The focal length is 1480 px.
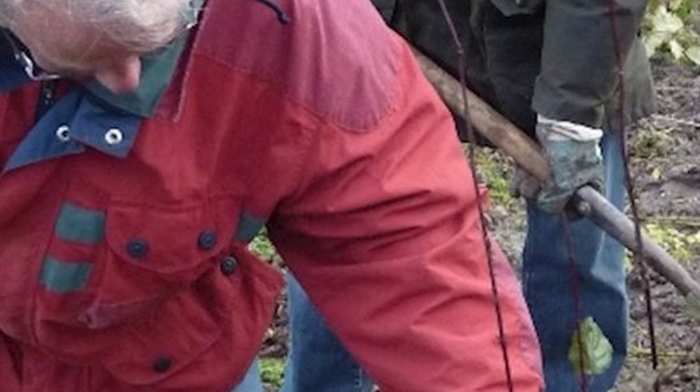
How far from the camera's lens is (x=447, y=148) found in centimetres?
198

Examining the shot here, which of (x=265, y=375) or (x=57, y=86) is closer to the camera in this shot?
(x=57, y=86)

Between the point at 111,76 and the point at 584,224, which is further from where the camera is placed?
the point at 584,224

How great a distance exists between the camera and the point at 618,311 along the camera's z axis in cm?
296

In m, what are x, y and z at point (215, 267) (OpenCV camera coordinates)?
(-0.19, 0.10, 2.15)

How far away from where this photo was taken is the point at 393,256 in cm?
192

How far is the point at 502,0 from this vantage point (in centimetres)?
262

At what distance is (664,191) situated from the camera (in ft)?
14.4

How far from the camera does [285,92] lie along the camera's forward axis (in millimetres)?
1877

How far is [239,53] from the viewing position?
187 centimetres

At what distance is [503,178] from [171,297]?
2.43m

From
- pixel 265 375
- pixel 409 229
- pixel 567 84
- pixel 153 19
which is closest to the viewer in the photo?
pixel 153 19

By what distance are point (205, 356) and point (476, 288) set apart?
47 cm

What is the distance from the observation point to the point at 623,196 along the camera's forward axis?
125 inches

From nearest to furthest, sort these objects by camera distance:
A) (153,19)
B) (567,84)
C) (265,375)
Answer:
(153,19) < (567,84) < (265,375)

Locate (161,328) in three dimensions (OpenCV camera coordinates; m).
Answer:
(-0.27, 0.19, 2.14)

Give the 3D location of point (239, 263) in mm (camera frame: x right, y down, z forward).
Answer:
(-163, 100, 2212)

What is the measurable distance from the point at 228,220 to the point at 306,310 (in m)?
0.97

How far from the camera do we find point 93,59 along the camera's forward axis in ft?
5.49

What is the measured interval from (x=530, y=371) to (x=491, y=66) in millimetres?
983

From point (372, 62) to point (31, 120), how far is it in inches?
16.9

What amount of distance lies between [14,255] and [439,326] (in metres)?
0.56

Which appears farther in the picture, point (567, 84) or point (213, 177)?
point (567, 84)
